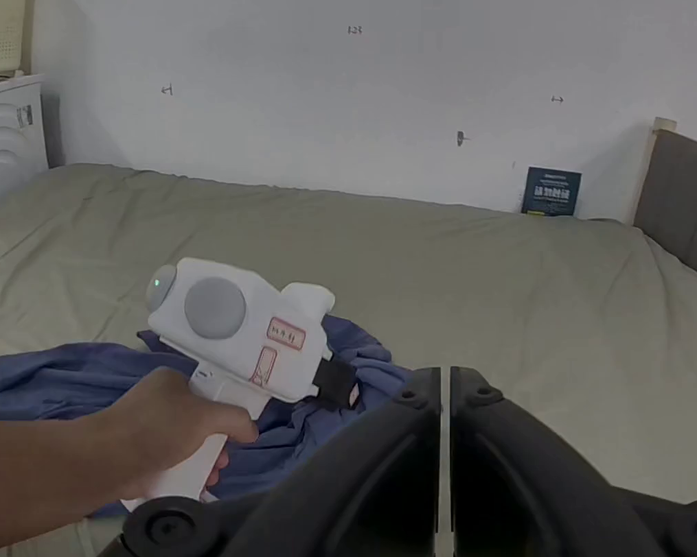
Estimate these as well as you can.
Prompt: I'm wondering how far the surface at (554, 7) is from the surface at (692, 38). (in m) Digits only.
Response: 0.487

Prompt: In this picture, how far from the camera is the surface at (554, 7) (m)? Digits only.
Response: 0.778

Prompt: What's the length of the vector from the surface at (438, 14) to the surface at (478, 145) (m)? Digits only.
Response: 0.400

